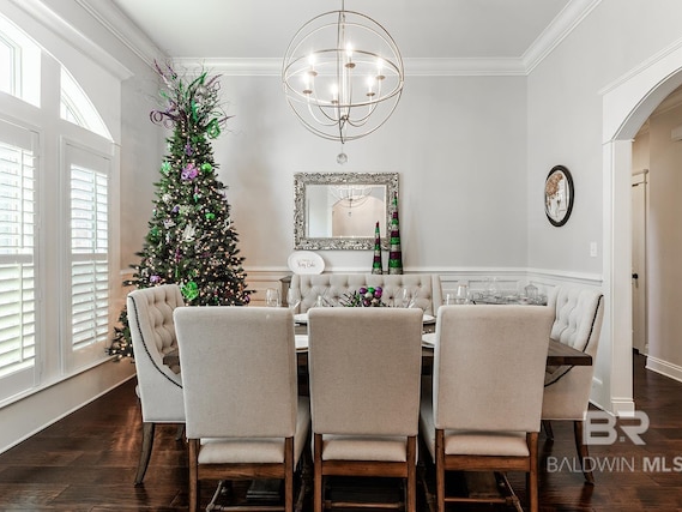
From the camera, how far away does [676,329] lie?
4.27 m

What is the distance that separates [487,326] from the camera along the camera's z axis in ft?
5.76

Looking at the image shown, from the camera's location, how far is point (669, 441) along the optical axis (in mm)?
2805

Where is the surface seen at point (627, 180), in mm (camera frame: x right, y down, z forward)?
(2079, -548, 3235)

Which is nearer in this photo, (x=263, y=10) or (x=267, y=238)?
(x=263, y=10)

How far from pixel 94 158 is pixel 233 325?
8.88 ft

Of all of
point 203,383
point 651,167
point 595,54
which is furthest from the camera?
point 651,167

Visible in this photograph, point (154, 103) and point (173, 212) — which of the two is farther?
point (154, 103)

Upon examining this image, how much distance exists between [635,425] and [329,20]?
3961 millimetres

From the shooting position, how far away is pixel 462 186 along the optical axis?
4831 mm

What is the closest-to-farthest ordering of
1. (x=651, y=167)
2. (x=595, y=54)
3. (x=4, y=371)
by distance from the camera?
1. (x=4, y=371)
2. (x=595, y=54)
3. (x=651, y=167)

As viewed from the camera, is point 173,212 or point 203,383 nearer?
point 203,383

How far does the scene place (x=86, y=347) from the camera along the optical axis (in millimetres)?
3617

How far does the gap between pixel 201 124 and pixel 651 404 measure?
14.3 feet

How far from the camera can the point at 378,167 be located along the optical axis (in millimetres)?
4835

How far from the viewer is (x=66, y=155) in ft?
11.0

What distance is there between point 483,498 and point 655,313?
12.1 feet

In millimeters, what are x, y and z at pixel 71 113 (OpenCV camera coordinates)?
(-2164, -1146, 3699)

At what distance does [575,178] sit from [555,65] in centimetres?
117

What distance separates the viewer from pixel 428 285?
149 inches

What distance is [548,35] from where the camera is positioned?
4097 millimetres

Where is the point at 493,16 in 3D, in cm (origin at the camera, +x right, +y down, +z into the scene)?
(130, -204, 382)

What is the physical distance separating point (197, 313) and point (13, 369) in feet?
6.24
